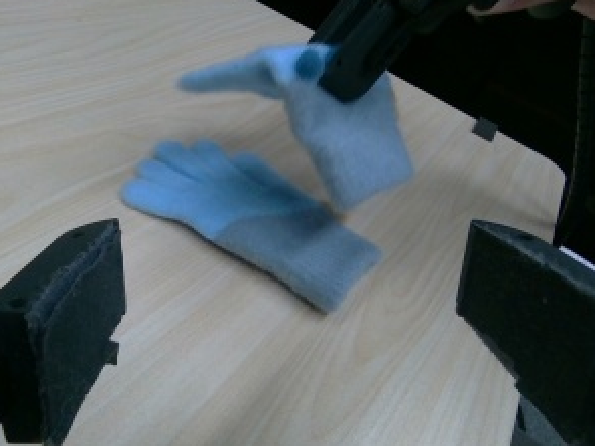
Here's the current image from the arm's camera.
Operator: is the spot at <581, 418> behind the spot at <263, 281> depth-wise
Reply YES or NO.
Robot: NO
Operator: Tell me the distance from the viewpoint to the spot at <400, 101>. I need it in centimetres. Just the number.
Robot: 44
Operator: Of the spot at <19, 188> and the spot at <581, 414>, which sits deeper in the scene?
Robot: spot at <19, 188>
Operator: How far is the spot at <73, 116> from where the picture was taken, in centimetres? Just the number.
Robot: 25
